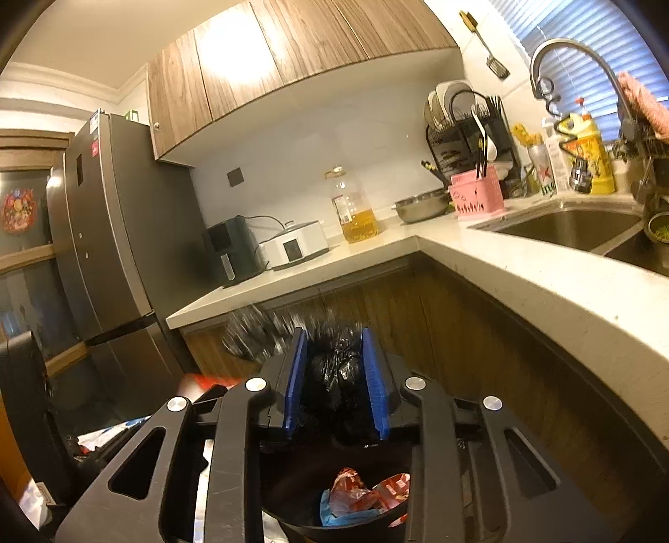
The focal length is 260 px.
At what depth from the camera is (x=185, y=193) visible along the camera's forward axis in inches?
47.93

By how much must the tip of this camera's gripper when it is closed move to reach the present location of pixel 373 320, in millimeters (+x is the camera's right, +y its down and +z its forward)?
(130, 116, 681)

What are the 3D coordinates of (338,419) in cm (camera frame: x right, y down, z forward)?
(0.3, 6.7, 10.4)

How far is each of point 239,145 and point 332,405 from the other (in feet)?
4.858

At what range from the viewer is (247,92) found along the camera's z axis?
0.859 m

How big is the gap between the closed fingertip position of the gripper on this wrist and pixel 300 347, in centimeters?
3.1

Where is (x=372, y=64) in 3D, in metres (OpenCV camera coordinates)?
(0.172, -0.895, 0.827)

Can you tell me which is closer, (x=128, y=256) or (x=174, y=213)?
(x=128, y=256)

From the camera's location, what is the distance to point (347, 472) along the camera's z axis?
33.1 cm

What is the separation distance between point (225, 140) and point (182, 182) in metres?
0.337

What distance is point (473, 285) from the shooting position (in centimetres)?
43.1

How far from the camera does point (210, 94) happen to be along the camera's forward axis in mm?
867

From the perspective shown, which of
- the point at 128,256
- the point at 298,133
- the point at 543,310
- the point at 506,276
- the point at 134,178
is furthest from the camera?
the point at 298,133

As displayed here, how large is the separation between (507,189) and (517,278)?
80.1 cm

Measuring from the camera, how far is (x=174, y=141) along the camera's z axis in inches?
36.66

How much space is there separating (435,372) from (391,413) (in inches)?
35.18

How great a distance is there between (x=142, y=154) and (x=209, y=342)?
36.84 inches

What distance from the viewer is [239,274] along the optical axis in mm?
1123

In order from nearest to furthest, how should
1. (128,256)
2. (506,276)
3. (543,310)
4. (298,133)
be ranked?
(543,310) → (506,276) → (128,256) → (298,133)

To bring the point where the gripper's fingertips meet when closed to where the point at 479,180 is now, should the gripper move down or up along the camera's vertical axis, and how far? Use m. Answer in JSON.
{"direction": "up", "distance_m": 0.278}

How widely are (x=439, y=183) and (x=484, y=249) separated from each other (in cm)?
102.5

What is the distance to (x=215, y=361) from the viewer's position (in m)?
0.910

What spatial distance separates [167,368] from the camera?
31.18 inches

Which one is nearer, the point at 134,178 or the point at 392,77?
the point at 134,178

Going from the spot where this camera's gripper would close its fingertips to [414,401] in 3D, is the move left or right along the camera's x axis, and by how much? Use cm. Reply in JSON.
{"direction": "right", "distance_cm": 2.5}

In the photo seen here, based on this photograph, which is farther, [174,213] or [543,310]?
[174,213]

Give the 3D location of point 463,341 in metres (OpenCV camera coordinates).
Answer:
(0.327, 0.171, 0.575)
